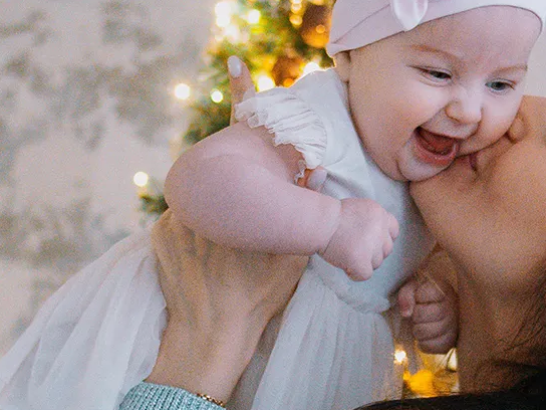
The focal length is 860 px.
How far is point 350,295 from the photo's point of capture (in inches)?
48.9

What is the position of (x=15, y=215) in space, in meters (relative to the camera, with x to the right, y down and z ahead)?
(-0.90, 0.04, 3.09)

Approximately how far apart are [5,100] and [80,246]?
1.89ft

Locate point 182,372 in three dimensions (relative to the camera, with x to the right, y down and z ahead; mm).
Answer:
(-120, 223, 1169)

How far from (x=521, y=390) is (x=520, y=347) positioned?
0.18 ft

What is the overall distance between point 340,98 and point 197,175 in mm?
271

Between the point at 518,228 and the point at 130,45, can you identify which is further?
the point at 130,45

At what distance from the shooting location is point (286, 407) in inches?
46.3

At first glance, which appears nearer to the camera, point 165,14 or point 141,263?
point 141,263

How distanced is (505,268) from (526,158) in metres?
0.15

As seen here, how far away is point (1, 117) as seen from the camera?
311 centimetres

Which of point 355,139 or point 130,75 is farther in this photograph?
point 130,75

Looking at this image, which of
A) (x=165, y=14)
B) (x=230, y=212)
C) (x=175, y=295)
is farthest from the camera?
(x=165, y=14)

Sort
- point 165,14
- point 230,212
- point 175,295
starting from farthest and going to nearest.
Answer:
point 165,14 → point 175,295 → point 230,212

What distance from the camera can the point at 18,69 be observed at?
122 inches

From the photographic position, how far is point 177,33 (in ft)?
10.2

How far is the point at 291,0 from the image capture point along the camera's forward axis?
204cm

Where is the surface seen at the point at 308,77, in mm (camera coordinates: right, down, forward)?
(52, -184, 1246)

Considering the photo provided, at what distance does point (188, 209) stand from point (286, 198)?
0.13 m

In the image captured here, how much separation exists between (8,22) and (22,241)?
0.77 metres

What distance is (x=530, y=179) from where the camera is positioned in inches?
41.7

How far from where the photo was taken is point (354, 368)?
124 centimetres

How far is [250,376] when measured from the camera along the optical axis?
48.8 inches
